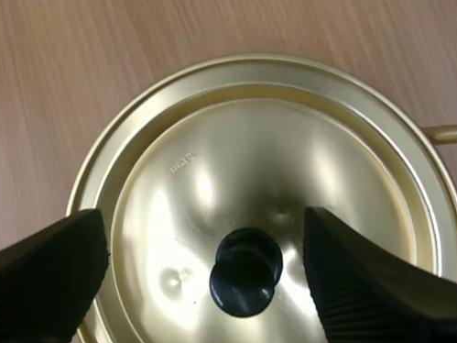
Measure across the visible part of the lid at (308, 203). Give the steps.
Actual size ≈ 16.5 cm
Opposite edges: (70, 203), (453, 203)
Size in the image = 453 − 70 = 383 px
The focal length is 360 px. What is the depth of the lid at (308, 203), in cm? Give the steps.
Distance from the camera = focal length × actual size ÷ size in the image = 360 × 16.5 ÷ 383 = 15.5 cm
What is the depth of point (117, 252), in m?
0.165
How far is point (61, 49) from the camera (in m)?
0.243
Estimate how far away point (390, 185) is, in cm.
15.1
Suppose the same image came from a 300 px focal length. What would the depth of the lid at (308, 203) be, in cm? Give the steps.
Distance from the camera = focal length × actual size ÷ size in the image = 300 × 16.5 ÷ 383 = 12.9 cm
